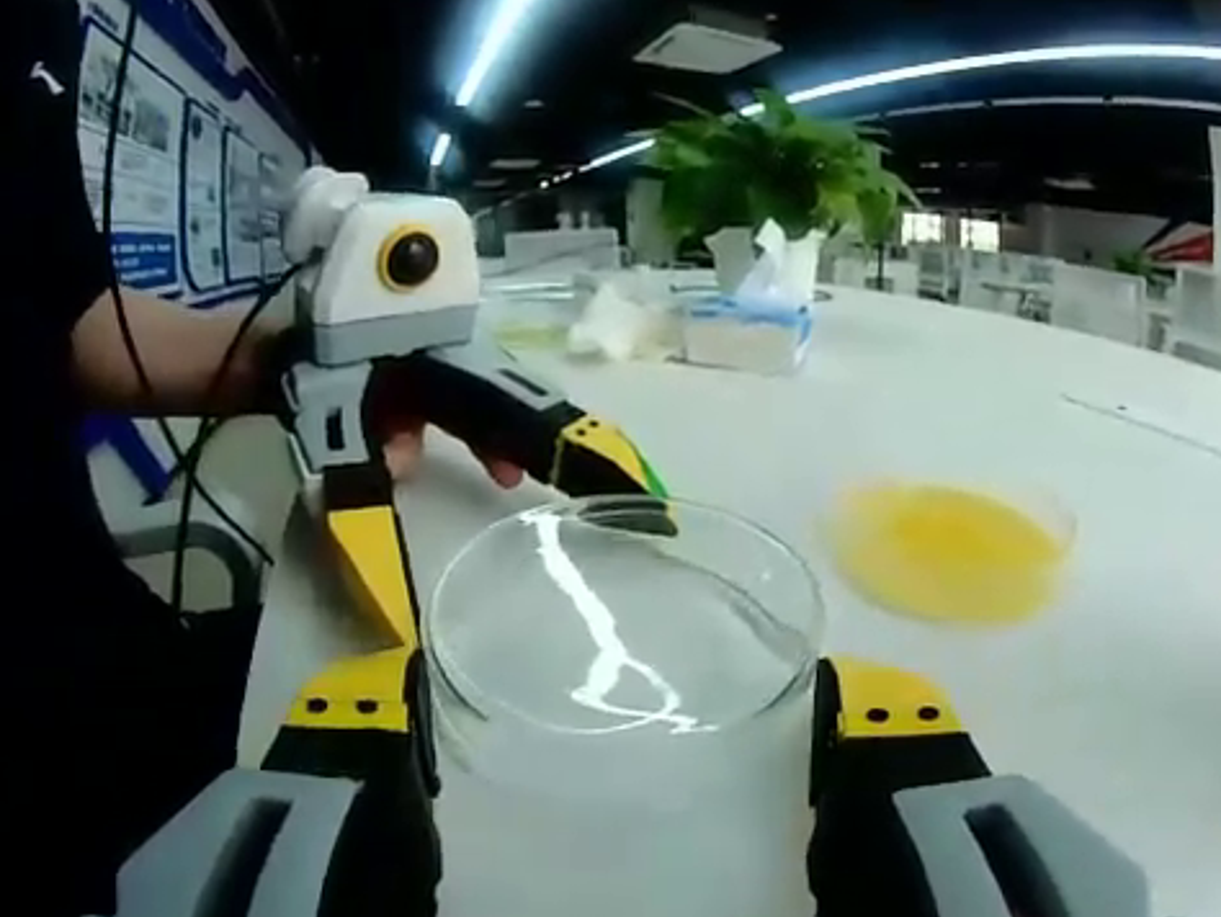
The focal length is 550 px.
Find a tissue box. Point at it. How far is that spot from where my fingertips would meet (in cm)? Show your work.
Where the fingertips would meet: pixel (682, 620), depth ≈ 12.8 cm
Tissue box: pixel (732, 333), depth ≈ 45.7 cm
Forward = object depth − fingertip depth = 45.7 − 12.8 = 32.9 cm
Right of the fingertips ≈ 7.0 cm
Down from the fingertips ≈ -11.0 cm
Total distance = √(forward² + right² + down²) = √(32.9² + 7.0² + (-11.0)²) = 35.4 cm
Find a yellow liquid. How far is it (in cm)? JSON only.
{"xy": [938, 552], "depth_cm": 18.1}
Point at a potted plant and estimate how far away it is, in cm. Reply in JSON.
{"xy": [768, 160], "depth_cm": 59.0}
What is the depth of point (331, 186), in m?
0.189
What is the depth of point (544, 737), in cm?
10.4
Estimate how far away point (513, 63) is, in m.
4.219
